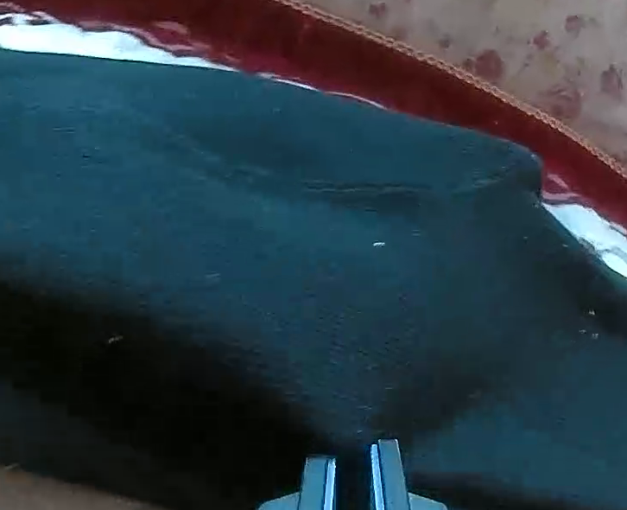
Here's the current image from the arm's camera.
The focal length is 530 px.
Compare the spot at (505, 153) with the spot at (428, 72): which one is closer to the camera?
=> the spot at (505, 153)
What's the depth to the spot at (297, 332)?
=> approx. 0.112 metres
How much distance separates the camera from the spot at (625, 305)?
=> approx. 0.187 metres
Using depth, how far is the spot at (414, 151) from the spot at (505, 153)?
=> approx. 0.039 metres
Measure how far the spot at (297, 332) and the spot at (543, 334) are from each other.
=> approx. 0.094 metres
